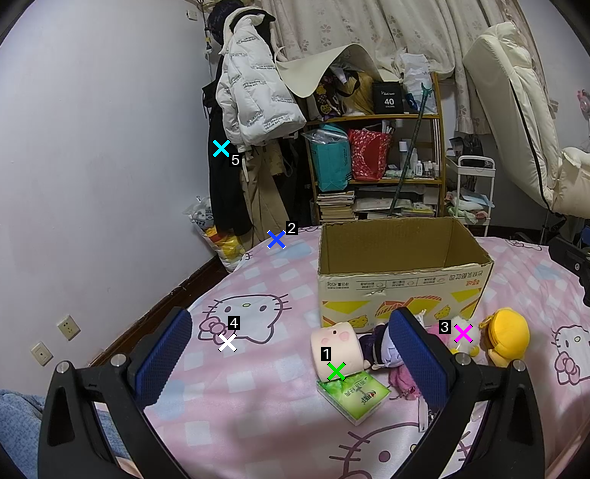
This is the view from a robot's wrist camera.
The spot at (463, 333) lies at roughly 0.23 m from the camera.
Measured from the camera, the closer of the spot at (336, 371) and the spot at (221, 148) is the spot at (336, 371).
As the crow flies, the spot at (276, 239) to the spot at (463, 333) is 0.53 m.
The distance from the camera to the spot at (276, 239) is 0.67 m.
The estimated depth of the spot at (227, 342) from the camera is 0.34 m.
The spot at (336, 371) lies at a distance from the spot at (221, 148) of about 1.07 m.
